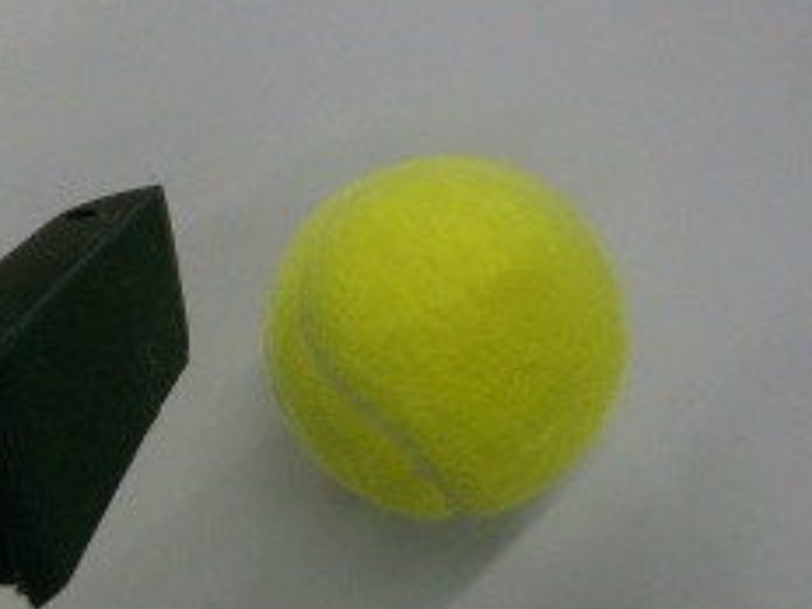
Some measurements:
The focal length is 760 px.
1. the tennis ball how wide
6.2 centimeters
